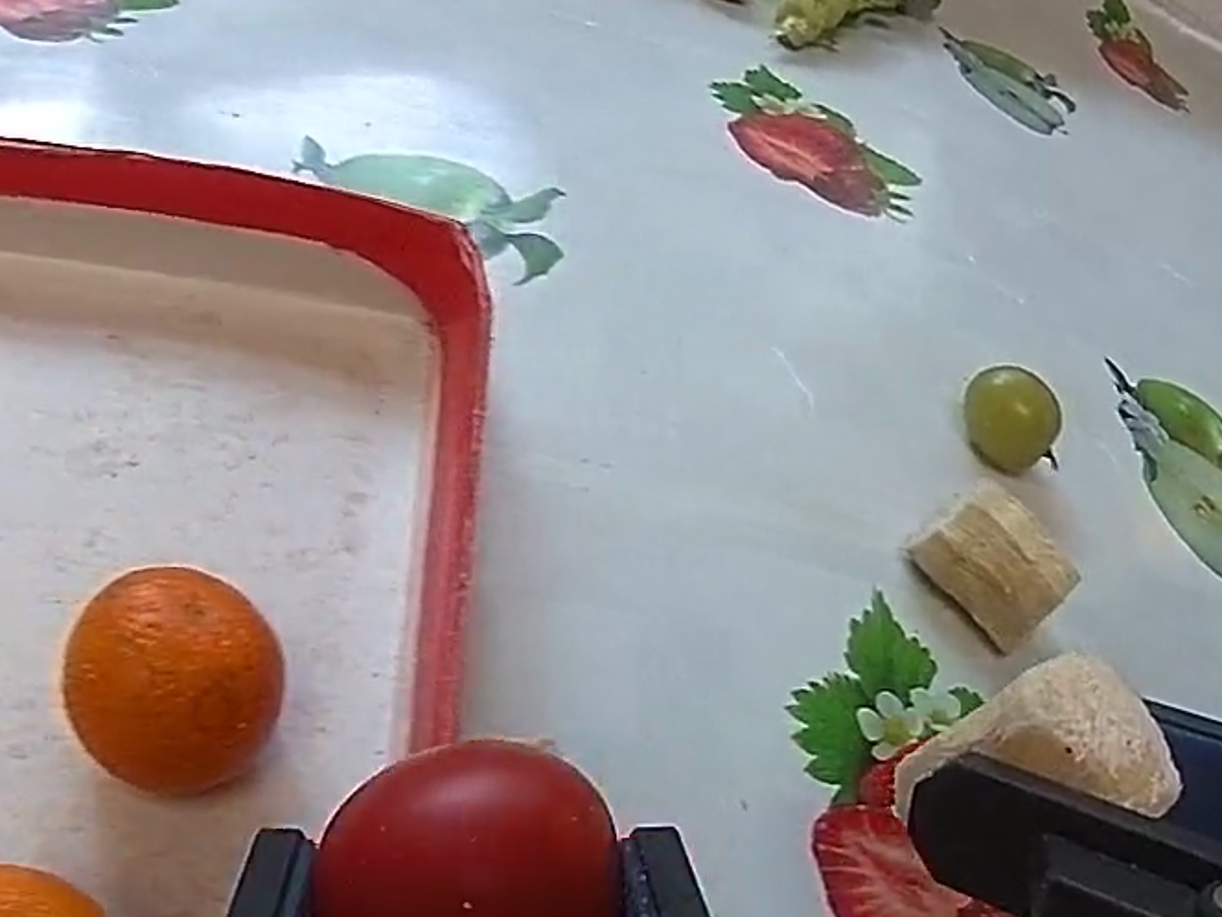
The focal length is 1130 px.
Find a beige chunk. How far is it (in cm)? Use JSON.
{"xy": [1066, 720], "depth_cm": 13.7}
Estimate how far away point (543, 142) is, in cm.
32.9
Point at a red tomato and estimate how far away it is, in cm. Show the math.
Location: (473, 870)
Edge pixels: (313, 886), (619, 886)
Apparent span = 619 − 313 = 306 px
Physical span ≈ 3.2 cm
Distance = focal length × physical span ÷ apparent span = 1130 × 3.2 ÷ 306 = 11.8 cm
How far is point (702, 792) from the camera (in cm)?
20.8
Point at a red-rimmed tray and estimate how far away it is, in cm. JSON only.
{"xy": [13, 212], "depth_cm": 24.5}
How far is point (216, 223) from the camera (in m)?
0.248
